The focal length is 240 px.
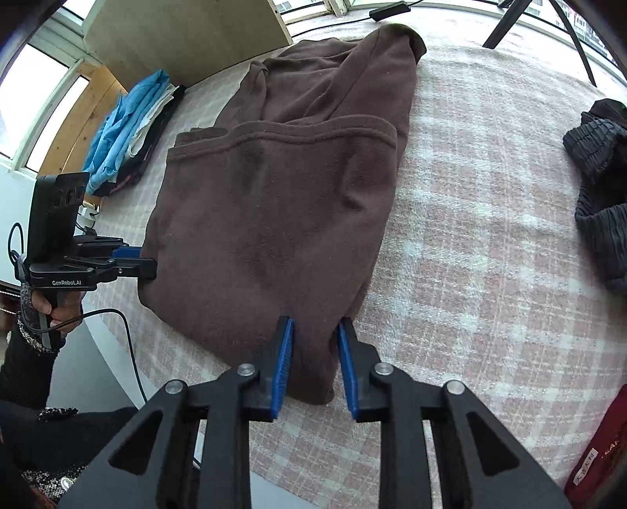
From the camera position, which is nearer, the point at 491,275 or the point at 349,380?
the point at 349,380

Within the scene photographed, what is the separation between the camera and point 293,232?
0.144 m

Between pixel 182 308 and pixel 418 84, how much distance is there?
29.7 cm

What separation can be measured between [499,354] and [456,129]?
0.169 m

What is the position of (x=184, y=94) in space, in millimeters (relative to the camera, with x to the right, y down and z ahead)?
(-295, -381, 393)

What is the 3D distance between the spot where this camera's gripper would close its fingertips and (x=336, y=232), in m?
0.053

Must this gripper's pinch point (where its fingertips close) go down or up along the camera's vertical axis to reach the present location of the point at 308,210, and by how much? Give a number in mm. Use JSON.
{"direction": "up", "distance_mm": 67}

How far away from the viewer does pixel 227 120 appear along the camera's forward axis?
0.768ft

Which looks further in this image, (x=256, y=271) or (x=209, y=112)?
(x=209, y=112)

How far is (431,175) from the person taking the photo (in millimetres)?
150

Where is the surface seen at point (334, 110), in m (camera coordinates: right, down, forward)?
(0.017, -0.123, 0.168)

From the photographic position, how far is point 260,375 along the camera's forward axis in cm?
7.6

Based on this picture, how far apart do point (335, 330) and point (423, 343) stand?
0.192 ft

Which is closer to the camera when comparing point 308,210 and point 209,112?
point 308,210

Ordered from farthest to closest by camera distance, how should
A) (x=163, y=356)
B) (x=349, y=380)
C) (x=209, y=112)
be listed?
(x=209, y=112)
(x=163, y=356)
(x=349, y=380)

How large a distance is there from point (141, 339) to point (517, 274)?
1.280 ft

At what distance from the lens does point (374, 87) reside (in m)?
0.153

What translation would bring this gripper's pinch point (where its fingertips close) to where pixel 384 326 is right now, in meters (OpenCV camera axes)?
(0.042, 0.004, 0.011)

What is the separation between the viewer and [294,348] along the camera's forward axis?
0.121 metres

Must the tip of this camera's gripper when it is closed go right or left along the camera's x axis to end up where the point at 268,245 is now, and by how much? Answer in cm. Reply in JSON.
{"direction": "left", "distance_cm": 2.9}

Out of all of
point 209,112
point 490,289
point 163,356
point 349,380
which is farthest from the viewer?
point 209,112

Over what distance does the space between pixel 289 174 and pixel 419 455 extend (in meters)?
0.154

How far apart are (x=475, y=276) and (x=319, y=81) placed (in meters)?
0.224

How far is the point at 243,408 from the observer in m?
0.063

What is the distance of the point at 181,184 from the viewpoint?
0.619ft

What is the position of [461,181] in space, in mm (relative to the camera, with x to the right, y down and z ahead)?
(104, -56, 140)

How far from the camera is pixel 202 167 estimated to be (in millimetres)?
178
